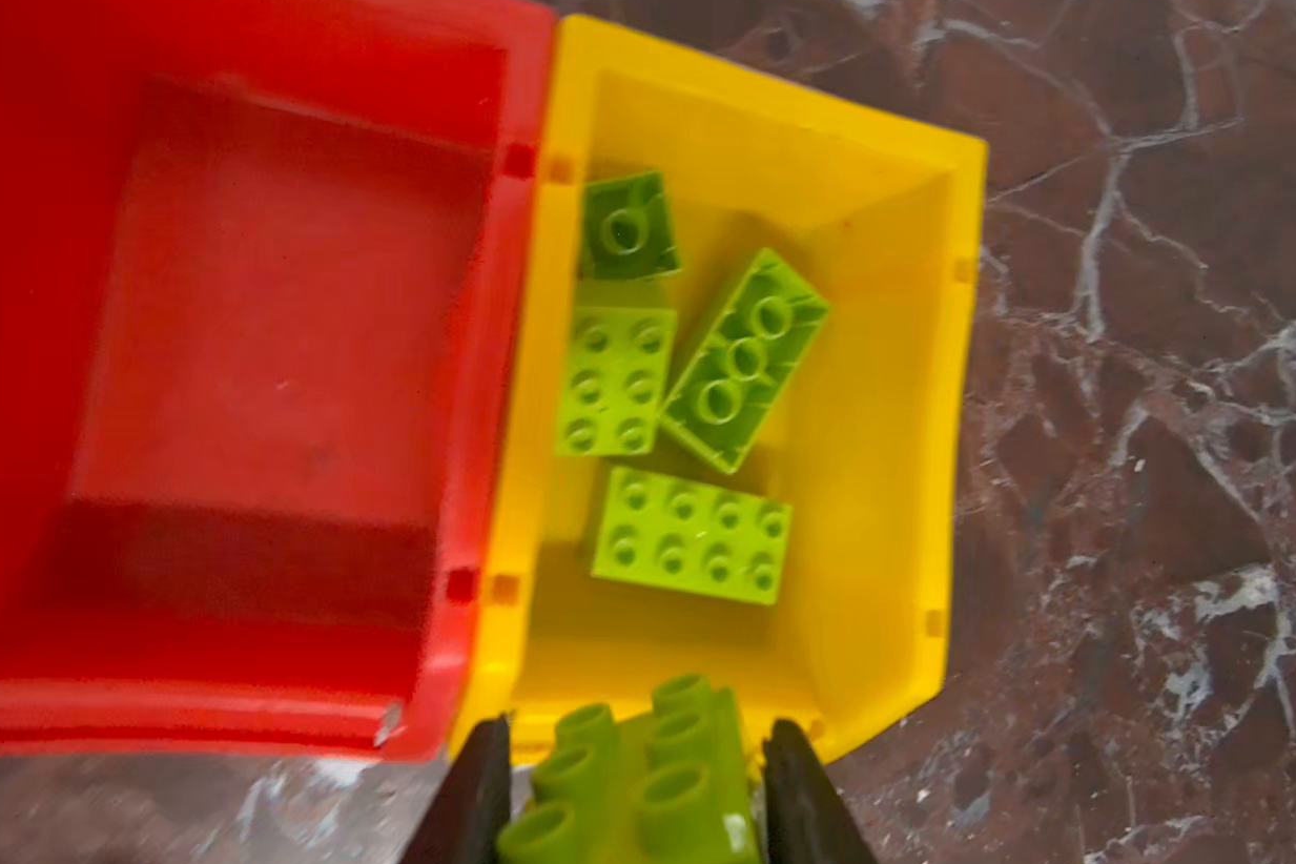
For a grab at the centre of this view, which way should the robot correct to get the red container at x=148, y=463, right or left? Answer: left
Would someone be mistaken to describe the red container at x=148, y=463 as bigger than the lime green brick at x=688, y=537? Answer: no
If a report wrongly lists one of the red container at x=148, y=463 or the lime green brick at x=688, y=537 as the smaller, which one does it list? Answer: the red container
